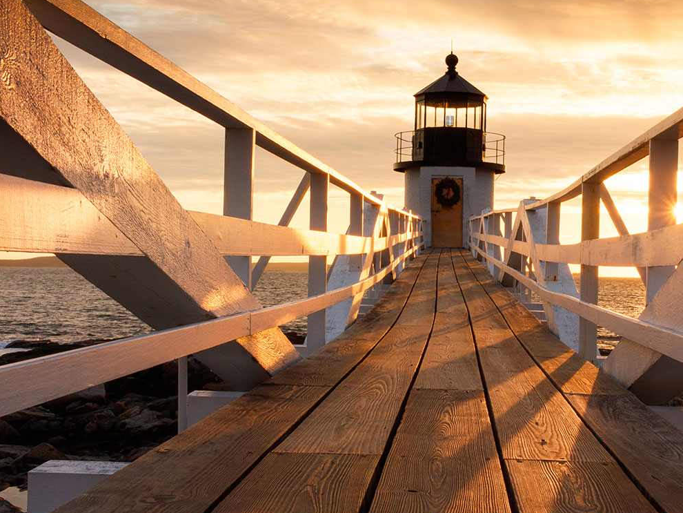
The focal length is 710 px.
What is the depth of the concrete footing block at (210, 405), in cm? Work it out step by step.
Edge pixels: (186, 425), (240, 392)
Physical size ≈ 26.6 cm
Apparent size = √((240 − 186)² + (425 − 392)²) = 63 px
Depth = focal length × physical size ÷ apparent size = 710 × 26.6 ÷ 63 = 299.8 cm
